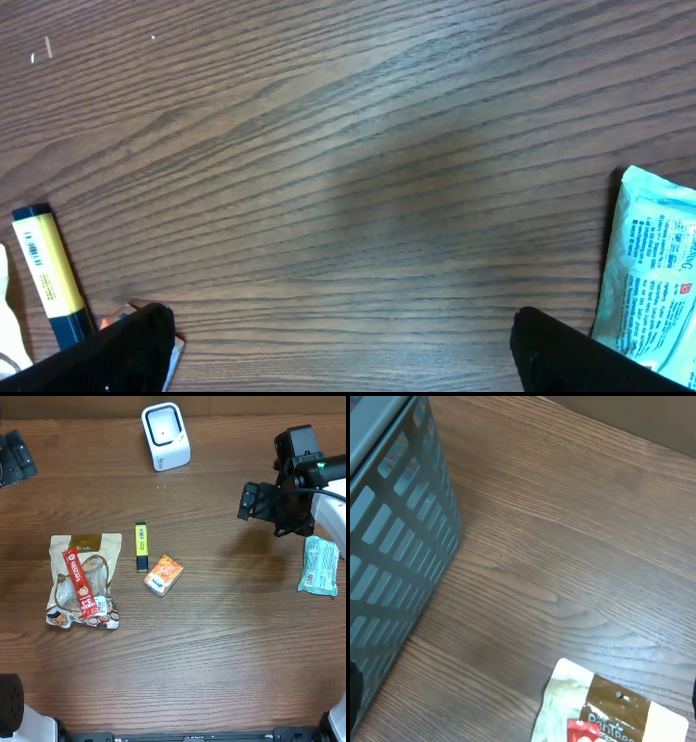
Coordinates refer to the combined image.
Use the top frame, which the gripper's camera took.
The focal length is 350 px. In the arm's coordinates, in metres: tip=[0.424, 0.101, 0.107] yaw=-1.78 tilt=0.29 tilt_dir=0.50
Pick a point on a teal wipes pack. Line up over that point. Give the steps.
Teal wipes pack: pixel (653, 272)
Spot straight below the gripper: (383, 215)
Error right in the picture ≈ 0.124 m
Error up in the picture ≈ -0.012 m
Picture right, in the arm's axes = (cos(yaw), sin(yaw)) = (cos(-1.78), sin(-1.78)) = (-0.208, -0.978)
Picture up, in the arm's axes = (-sin(yaw), cos(yaw)) = (0.978, -0.208)
Move = error right · picture right + error up · picture up = 0.124 · (-0.208, -0.978) + (-0.012) · (0.978, -0.208) = (-0.038, -0.119) m
Target = tip + move = (0.424, 0.101) + (-0.038, -0.119) = (0.386, -0.018) m
Length of the move = √((-0.038)² + (-0.119)²) = 0.125 m
Lined up to begin with (within 0.02 m)? 0.125 ≥ 0.02, so no
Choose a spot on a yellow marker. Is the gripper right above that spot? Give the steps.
Yellow marker: pixel (50, 278)
Spot straight below the gripper: (383, 215)
Error right in the picture ≈ -0.236 m
Error up in the picture ≈ -0.058 m
Picture right, in the arm's axes = (cos(yaw), sin(yaw)) = (cos(-1.78), sin(-1.78)) = (-0.208, -0.978)
Picture up, in the arm's axes = (-sin(yaw), cos(yaw)) = (0.978, -0.208)
Move = error right · picture right + error up · picture up = -0.236 · (-0.208, -0.978) + (-0.058) · (0.978, -0.208) = (-0.008, 0.243) m
Target = tip + move = (0.424, 0.101) + (-0.008, 0.243) = (0.416, 0.344) m
Length of the move = √((-0.008)² + 0.243²) = 0.243 m
Lined up (within 0.02 m)? 0.243 ≥ 0.02, so no
